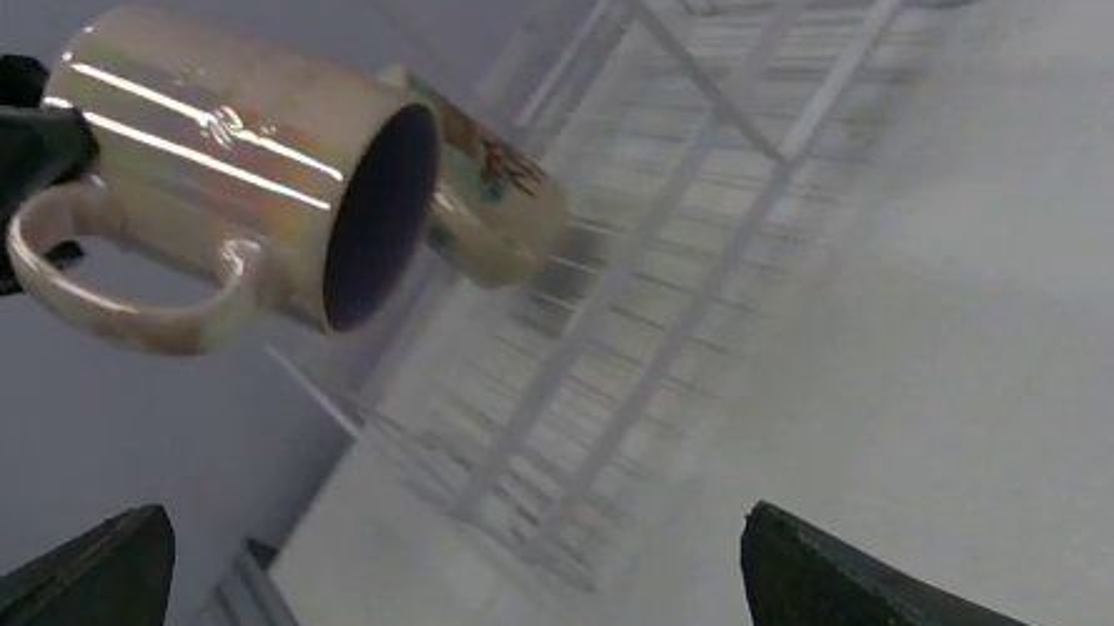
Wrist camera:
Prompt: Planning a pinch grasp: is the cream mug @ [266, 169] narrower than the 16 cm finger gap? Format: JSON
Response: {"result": true}

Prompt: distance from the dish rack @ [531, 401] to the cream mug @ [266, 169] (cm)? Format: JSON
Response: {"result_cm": 21.5}

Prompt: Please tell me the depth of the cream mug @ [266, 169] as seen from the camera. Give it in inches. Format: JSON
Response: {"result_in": 11.5}

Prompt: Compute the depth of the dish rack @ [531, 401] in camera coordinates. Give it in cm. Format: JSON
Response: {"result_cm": 47.3}

